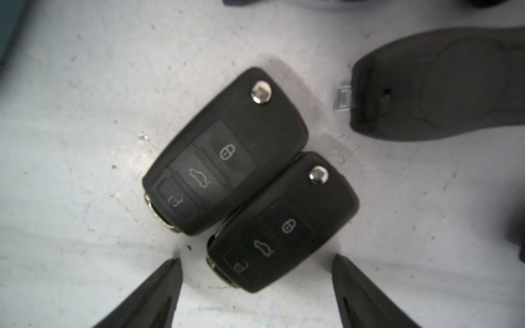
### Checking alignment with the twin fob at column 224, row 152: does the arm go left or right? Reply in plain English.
In this image, the twin fob at column 224, row 152 sits on the gripper's left.

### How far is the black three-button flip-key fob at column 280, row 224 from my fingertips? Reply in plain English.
Distance from the claw tips to the black three-button flip-key fob at column 280, row 224 is estimated at 3.9 cm.

